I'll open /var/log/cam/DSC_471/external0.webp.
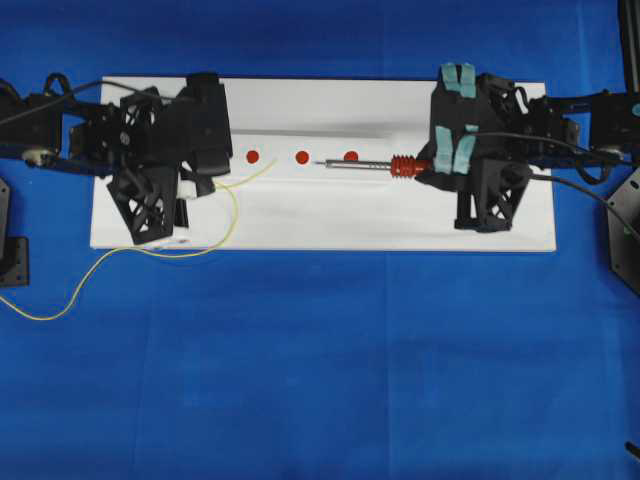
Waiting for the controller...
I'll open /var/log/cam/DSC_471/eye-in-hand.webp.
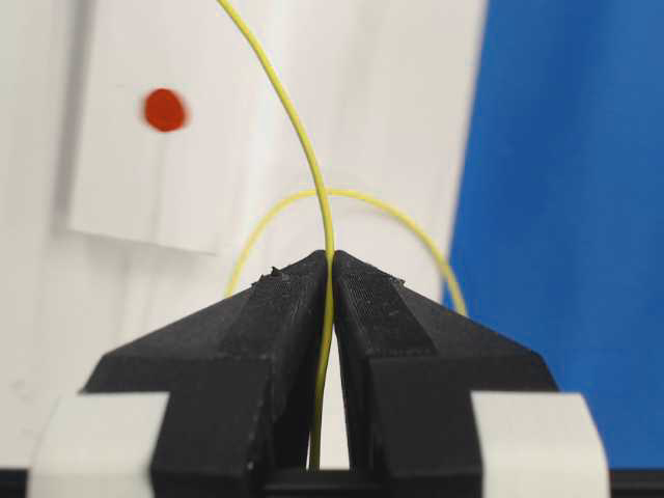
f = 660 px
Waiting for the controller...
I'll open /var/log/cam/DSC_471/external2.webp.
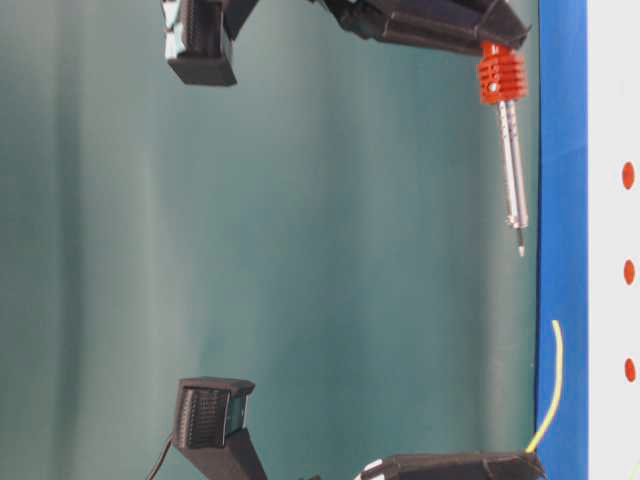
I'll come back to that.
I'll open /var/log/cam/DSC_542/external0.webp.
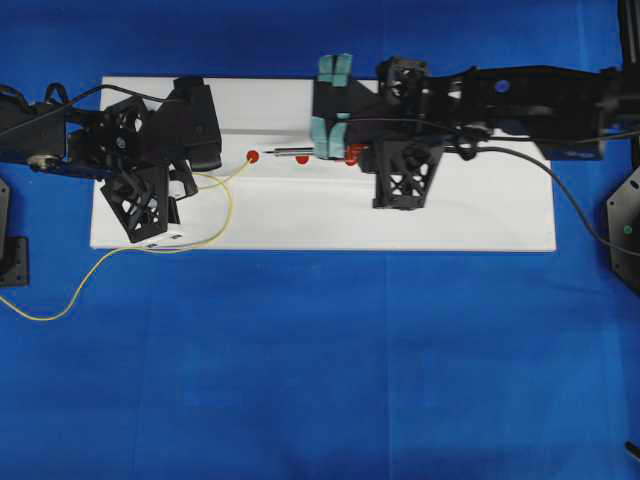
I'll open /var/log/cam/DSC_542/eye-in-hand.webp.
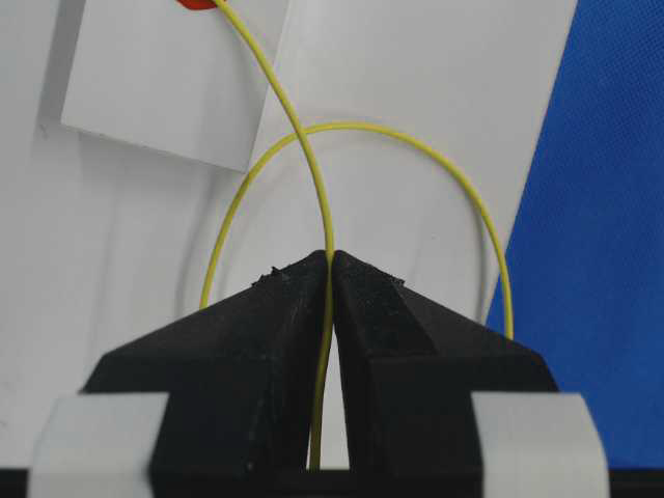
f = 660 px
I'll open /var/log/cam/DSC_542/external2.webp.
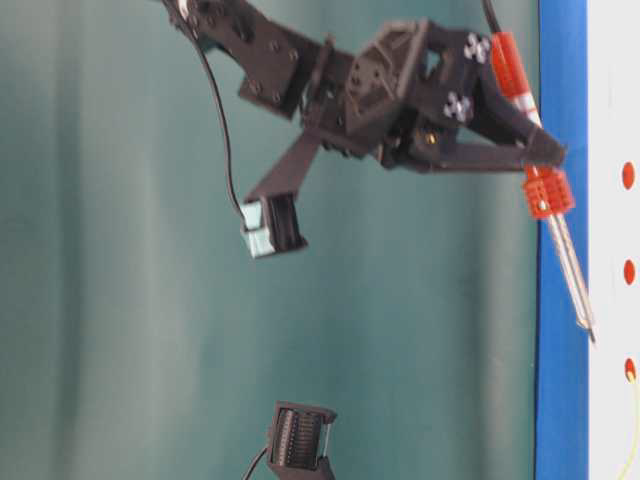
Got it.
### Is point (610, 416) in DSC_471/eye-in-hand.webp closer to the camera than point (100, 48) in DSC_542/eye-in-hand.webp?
nope

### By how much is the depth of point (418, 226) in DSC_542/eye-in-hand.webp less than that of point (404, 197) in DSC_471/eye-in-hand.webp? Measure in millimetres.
44 mm

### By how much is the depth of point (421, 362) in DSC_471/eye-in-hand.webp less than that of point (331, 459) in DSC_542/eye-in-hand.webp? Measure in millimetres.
155 mm

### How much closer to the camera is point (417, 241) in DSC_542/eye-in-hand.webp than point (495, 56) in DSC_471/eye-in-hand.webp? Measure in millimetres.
45 mm

